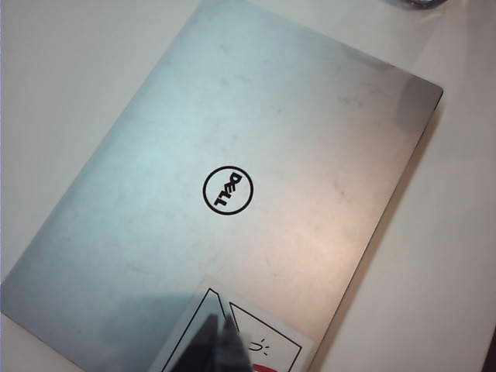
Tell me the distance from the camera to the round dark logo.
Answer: roughly 27.8 centimetres
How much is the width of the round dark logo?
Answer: roughly 3.9 centimetres
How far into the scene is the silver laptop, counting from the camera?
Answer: roughly 28.0 centimetres
